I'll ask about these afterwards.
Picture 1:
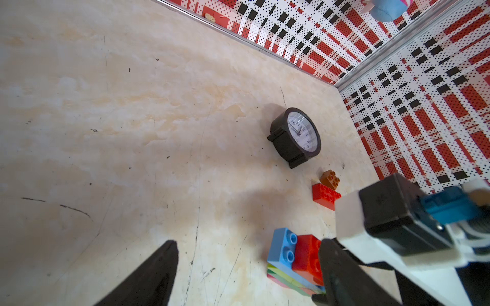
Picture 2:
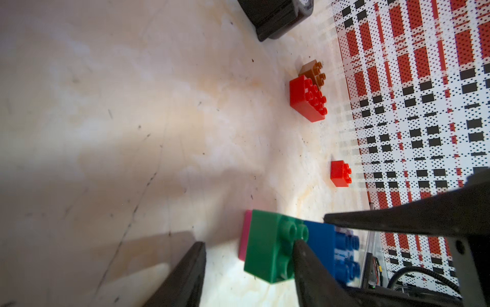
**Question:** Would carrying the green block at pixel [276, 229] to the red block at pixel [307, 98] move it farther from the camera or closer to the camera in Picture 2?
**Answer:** Farther.

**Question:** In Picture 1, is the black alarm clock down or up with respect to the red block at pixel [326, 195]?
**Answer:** Up.

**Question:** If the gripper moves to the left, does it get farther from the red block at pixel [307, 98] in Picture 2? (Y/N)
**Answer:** Y.

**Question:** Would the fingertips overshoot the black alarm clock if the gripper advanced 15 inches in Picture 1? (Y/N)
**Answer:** Y.

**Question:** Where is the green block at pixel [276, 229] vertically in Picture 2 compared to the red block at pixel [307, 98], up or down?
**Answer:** Down.

